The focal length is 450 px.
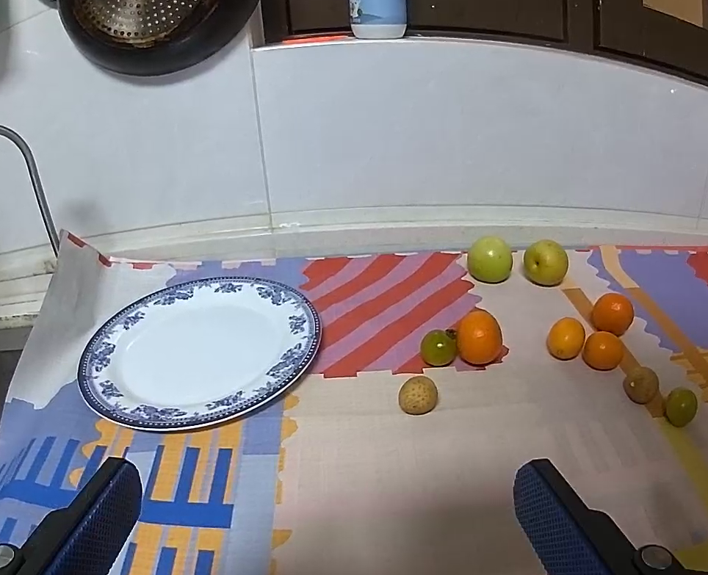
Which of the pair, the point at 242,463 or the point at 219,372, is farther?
the point at 219,372

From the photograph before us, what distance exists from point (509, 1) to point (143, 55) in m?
0.410

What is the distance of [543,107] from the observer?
441mm

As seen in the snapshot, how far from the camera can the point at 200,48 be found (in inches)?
15.12

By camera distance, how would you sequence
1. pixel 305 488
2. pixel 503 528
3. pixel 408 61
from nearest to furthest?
pixel 503 528, pixel 305 488, pixel 408 61

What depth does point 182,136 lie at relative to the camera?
446 millimetres

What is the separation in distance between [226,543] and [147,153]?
16.06 inches

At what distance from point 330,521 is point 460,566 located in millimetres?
78

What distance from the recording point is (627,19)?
43.4 cm

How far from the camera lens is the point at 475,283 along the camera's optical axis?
1.523ft

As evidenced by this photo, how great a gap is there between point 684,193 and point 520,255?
27.5 cm

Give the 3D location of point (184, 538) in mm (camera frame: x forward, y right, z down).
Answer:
(217, -97, 143)

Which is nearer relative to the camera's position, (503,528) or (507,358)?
(503,528)

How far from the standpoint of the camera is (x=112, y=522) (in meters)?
0.078

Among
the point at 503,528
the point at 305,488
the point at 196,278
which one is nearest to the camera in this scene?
the point at 503,528

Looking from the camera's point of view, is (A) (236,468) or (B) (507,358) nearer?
(A) (236,468)

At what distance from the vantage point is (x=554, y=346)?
13.60 inches

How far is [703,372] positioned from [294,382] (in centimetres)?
37.0

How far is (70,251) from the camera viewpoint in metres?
0.410

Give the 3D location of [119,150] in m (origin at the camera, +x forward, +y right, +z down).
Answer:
(0.445, -0.260, -0.162)

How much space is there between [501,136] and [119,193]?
0.436 metres

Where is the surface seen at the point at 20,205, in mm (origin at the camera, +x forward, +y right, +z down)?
(464, -427, -119)

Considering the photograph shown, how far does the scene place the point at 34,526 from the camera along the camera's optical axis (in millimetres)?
206
